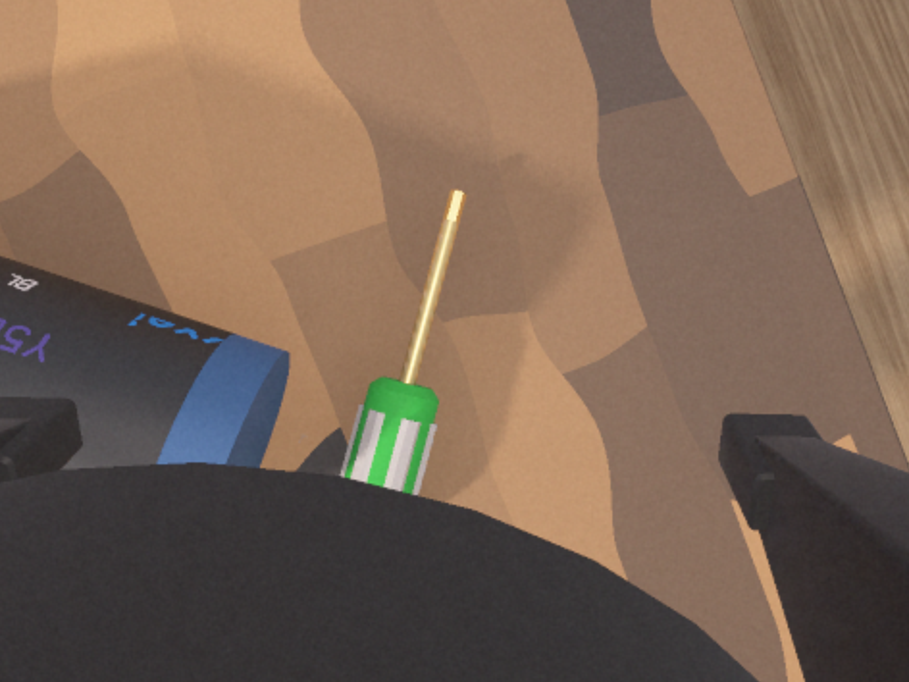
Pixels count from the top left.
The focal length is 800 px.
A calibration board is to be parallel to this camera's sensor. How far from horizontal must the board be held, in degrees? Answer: 3°
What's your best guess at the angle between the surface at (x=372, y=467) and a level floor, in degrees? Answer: 7°
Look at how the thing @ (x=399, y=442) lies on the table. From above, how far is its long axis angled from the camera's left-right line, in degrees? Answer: 75°
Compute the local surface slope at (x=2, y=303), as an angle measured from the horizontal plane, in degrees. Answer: 46°
